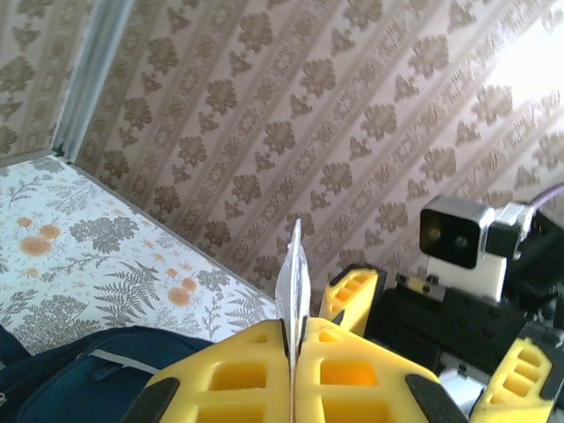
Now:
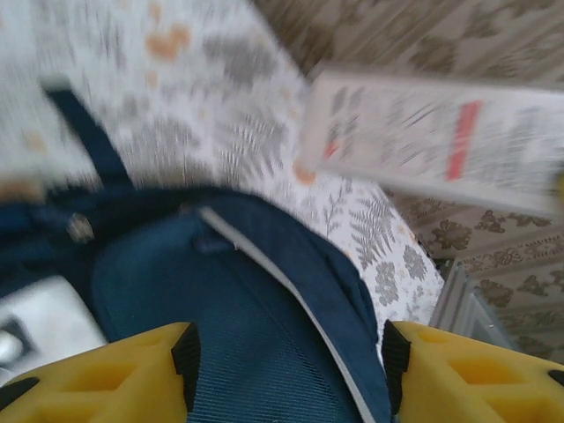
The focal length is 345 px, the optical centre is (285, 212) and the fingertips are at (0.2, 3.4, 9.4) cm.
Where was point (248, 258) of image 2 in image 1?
[137, 371]
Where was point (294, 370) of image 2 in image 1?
out of view
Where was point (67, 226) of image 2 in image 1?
out of view
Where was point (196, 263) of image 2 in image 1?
[96, 389]
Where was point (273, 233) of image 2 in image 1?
[153, 348]
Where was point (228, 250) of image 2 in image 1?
[118, 371]
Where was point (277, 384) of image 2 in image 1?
out of view
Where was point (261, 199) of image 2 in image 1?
[144, 328]
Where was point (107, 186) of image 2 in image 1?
[9, 365]
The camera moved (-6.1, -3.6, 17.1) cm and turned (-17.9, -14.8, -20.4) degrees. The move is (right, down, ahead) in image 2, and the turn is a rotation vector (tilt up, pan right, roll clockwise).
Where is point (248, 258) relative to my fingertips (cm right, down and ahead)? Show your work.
Same point in image 1: (137, 371)
Lens distortion: small
With the camera's turn undone = (137, 371) rotated by (17.9, 14.8, 20.4) degrees = (218, 211)
Shift in y = 211 - 258 = -47 px
Pixels from centre = 211 - 212 = -1 px
Depth = (focal length · move down - pixels from centre · move ahead) / shift = (345 · (-3.6) - (-1) · 17.1) / (-47) = (-1242 - (-17.1)) / (-47) = -1224.9 / (-47) = 26.1 cm
Right of the camera = (x - centre x) · depth / focal length = (248 - 285) · 26.1 / 345 = -2.8 cm
Down from the camera = (y - centre y) · depth / focal length = (258 - 212) · 26.1 / 345 = 3.5 cm
From the fingertips = (right, down, depth) - fingertips = (-2.8, 3.5, 26.1) - (0.2, 3.4, 9.4) = (-3.0, 0.1, 16.7) cm
Between the fingers? no
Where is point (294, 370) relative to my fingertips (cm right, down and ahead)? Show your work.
Same point in image 1: out of view, so can't triangulate
Depth by eye ≈ 24.0 cm
Right of the camera = (x - centre x) · depth / focal length = (294 - 285) · 24.0 / 345 = 0.6 cm
Down from the camera = (y - centre y) · depth / focal length = (370 - 212) · 24.0 / 345 = 11.0 cm
From the fingertips = (right, down, depth) - fingertips = (0.6, 11.0, 24.0) - (0.2, 3.4, 9.4) = (0.4, 7.6, 14.6) cm
Between the fingers? no
